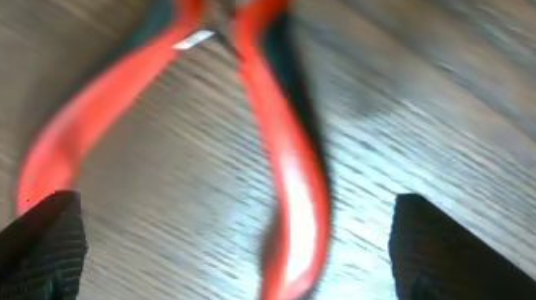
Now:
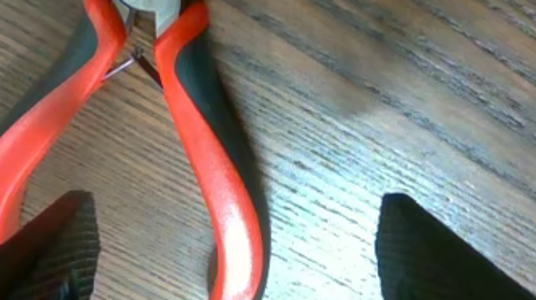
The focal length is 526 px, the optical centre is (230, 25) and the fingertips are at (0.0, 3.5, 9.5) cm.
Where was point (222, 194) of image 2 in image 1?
[291, 176]
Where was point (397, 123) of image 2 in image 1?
[472, 106]
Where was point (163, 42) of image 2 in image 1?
[245, 14]
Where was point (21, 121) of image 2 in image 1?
[86, 91]
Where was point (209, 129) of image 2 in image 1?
[284, 108]
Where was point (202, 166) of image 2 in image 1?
[269, 144]
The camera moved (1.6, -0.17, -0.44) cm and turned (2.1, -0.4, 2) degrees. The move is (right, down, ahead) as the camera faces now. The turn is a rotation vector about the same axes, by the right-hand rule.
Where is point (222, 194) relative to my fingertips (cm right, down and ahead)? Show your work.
Match in image 1: (291, 176)
Lens distortion: small
Without the rotation = (291, 176) rotated by (-2.1, 0.4, -2) degrees = (301, 195)
Parallax in x = 301 - 222 = 79 px
Pixels from centre = 301 - 230 = 71 px
Depth = (focal length × move right - pixels from centre × move ahead) / parallax = (526 × 1.6 - 71 × (-0.44)) / 79 = (841.6 - (-31.24)) / 79 = 872.84 / 79 = 11.0 cm
Right of the camera = (x - centre x) × depth / focal length = (222 - 230) × 11.0 / 526 = -0.2 cm
Down from the camera = (y - centre y) × depth / focal length = (194 - 25) × 11.0 / 526 = 3.5 cm
Offset = (right, down, depth) - fingertips = (-0.2, 3.5, 11.0) - (0.0, 3.5, 9.5) = (-0.2, 0.0, 1.5) cm
Between the fingers? maybe
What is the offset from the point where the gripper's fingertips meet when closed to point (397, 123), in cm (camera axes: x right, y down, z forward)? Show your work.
Match in image 1: (472, 106)
Lens distortion: small
Without the rotation = (472, 106) rotated by (-2.1, 0.4, -2) degrees = (481, 117)
Parallax in x = 481 - 397 = 84 px
Pixels from centre = 481 - 230 = 251 px
Depth = (focal length × move right - pixels from centre × move ahead) / parallax = (526 × 1.6 - 251 × (-0.44)) / 84 = (841.6 - (-110.44)) / 84 = 952.04 / 84 = 11.3 cm
Right of the camera = (x - centre x) × depth / focal length = (397 - 230) × 11.3 / 526 = 3.6 cm
Down from the camera = (y - centre y) × depth / focal length = (123 - 25) × 11.3 / 526 = 2.1 cm
Offset = (right, down, depth) - fingertips = (3.6, 2.1, 11.3) - (0.0, 3.5, 9.5) = (3.6, -1.4, 1.8) cm
Between the fingers? no
